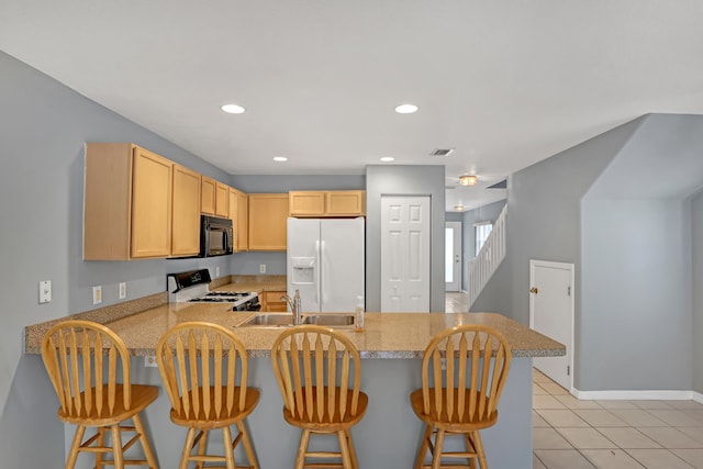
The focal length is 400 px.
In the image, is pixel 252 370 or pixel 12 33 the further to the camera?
pixel 252 370

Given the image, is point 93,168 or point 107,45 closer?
point 107,45

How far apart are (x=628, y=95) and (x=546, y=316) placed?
2.54 meters

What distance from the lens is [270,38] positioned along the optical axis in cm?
176

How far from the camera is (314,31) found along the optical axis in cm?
170

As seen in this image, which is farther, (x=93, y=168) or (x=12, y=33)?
(x=93, y=168)

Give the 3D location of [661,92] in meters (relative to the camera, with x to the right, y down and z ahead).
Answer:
(1.89, -0.86, 2.42)

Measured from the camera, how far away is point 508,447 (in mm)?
2324

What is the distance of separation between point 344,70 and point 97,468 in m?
2.50

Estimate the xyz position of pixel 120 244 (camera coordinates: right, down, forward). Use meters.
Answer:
(-1.40, 0.06, 2.41)

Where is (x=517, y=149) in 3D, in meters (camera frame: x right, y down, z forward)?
(1.62, -0.82, 3.87)

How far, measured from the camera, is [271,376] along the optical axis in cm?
228

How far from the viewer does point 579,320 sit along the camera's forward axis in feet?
12.1

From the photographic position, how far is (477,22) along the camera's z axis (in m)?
1.64

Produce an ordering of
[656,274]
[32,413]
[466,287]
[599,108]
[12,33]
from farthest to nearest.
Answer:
[466,287], [656,274], [599,108], [32,413], [12,33]

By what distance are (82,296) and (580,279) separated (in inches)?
156

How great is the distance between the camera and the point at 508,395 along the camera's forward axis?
2.31 metres

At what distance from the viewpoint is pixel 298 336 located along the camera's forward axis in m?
2.24

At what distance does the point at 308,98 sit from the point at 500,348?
180cm

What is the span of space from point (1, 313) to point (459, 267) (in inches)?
409

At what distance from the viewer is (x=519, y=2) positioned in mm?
1499

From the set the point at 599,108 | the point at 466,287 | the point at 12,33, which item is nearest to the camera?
the point at 12,33

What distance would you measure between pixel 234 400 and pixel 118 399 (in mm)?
597
